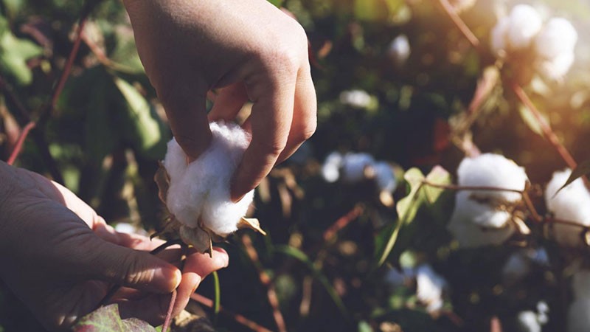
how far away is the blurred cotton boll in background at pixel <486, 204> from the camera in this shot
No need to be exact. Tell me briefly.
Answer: About 53 cm from the camera.
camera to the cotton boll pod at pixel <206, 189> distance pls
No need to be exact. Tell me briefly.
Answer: Close to 39 cm.
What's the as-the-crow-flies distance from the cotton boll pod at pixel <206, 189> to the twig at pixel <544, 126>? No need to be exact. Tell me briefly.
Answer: ~32 cm
